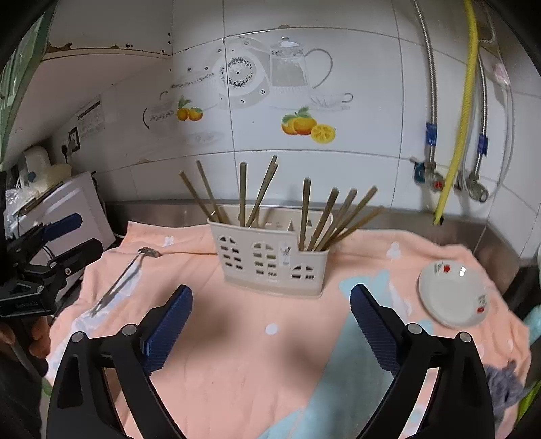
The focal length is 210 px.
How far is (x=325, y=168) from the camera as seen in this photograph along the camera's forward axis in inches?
14.90

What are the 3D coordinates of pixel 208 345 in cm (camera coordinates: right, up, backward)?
(-9.7, -18.3, -28.2)

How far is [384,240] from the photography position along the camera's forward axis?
393 mm

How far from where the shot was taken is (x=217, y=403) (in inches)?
7.91

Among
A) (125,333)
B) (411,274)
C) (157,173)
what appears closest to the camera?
(125,333)

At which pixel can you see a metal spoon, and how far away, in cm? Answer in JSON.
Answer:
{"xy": [148, 251], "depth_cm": 44.2}

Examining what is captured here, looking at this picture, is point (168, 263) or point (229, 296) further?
point (168, 263)

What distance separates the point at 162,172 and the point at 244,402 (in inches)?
19.91

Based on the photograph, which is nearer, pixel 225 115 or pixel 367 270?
pixel 225 115

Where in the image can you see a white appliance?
[78, 209]

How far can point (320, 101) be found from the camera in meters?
0.31

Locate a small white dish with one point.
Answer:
[453,297]

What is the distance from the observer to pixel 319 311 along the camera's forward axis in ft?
1.09

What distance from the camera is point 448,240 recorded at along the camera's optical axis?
1.172 feet

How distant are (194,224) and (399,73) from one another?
21.82 inches

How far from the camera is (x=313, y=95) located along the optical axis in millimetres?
307

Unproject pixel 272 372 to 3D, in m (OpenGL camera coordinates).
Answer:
(0.004, -0.201, -0.244)

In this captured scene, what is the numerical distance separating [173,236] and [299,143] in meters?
0.38

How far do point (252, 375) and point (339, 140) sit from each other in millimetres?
412

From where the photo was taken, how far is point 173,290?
379 millimetres
